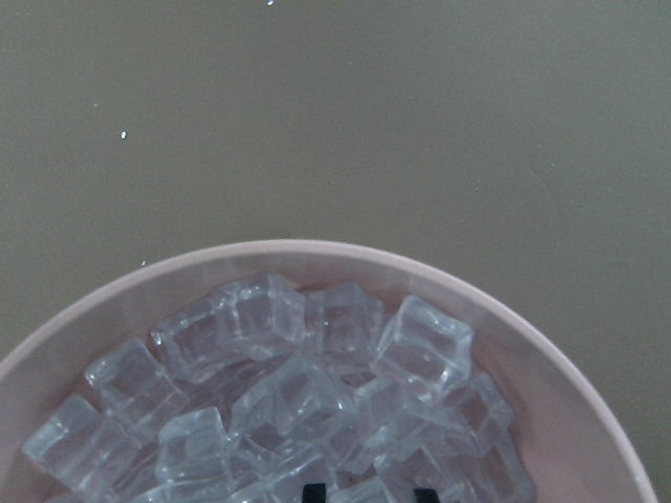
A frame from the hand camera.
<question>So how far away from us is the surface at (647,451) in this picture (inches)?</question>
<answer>Somewhere near 8.7 inches.</answer>
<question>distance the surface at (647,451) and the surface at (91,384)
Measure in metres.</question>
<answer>0.240 metres</answer>
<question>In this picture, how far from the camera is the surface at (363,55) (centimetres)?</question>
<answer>Estimated at 23.3 centimetres.</answer>
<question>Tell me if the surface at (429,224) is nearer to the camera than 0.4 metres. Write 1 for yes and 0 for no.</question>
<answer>1</answer>
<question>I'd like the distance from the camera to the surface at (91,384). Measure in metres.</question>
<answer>The surface at (91,384) sits about 0.178 metres away.</answer>
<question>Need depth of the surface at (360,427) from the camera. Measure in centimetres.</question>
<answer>That's 17.1 centimetres.</answer>
